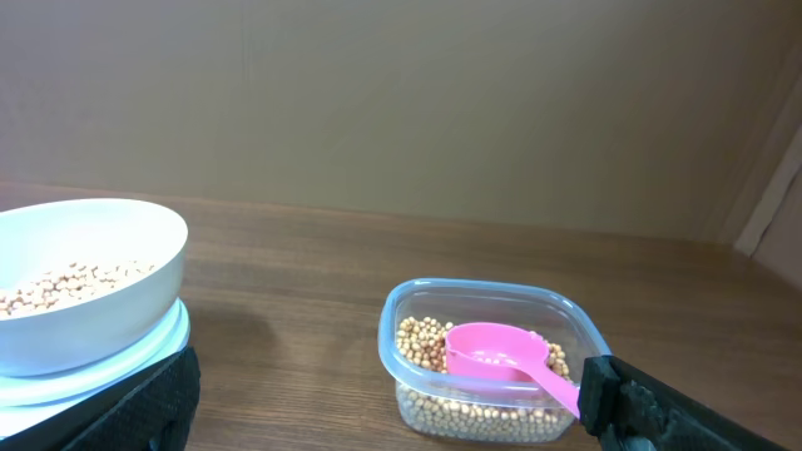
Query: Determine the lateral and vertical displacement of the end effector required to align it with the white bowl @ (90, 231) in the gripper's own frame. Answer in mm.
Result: 273 mm to the left, 82 mm down
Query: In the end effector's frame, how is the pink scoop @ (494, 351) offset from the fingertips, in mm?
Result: 75 mm to the right, 152 mm down, 178 mm forward
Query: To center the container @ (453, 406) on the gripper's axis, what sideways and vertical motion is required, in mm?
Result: 36 mm to the right, 146 mm down
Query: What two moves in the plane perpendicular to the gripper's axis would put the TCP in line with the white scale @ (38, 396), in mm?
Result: 224 mm to the left, 131 mm down
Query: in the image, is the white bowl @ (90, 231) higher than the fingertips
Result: yes
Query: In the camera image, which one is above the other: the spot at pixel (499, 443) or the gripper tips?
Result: the gripper tips
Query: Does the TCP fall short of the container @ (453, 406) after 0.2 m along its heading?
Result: no
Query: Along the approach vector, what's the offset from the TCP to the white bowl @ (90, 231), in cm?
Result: about 24.8 cm
